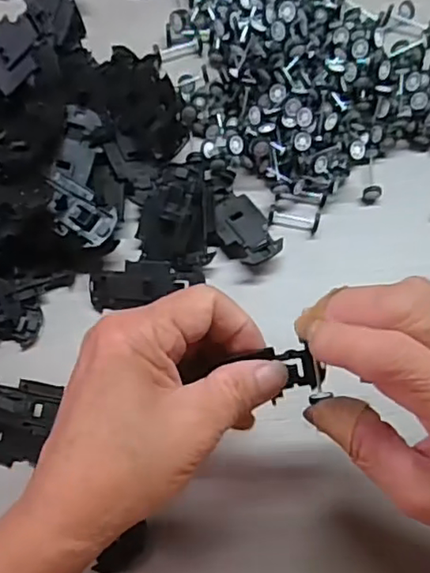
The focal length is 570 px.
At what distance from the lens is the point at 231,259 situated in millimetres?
351

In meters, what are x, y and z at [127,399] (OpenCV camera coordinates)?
(-0.031, 0.042, 0.202)

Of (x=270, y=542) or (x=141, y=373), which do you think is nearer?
(x=141, y=373)

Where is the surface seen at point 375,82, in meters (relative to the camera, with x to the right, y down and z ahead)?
(0.091, -0.107, 0.372)

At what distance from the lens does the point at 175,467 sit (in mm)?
201

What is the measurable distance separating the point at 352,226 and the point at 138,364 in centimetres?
20.1

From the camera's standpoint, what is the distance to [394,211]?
1.214 ft

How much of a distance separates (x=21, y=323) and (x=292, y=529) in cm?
19.2

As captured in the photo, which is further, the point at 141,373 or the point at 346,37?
the point at 346,37

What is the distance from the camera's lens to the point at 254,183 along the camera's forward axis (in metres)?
0.372

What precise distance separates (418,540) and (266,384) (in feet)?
0.447

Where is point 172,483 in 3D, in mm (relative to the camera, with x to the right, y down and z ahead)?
(-16, 74, 201)

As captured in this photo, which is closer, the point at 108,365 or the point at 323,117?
the point at 108,365

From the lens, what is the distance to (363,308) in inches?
8.24

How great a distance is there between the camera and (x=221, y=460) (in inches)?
11.75

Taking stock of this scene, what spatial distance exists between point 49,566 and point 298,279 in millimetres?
223

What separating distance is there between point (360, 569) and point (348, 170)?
23.3 centimetres

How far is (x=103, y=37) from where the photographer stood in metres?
0.407

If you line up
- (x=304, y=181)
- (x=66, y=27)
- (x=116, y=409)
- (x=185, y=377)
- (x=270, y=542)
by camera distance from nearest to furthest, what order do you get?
(x=116, y=409), (x=185, y=377), (x=270, y=542), (x=304, y=181), (x=66, y=27)

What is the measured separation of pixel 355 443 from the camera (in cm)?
22.4

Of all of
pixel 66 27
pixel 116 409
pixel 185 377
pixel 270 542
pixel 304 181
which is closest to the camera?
pixel 116 409

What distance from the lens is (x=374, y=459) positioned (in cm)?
21.9

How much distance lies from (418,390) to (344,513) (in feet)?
0.467
